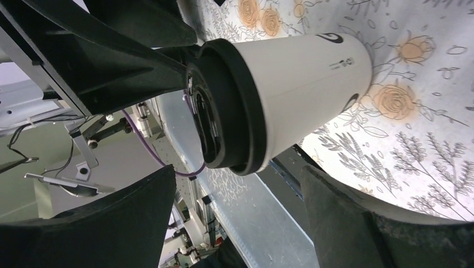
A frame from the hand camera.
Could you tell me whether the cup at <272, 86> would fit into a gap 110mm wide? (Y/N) Y
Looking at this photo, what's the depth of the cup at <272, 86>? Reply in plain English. In this image, the depth of the cup at <272, 86> is roughly 129mm.
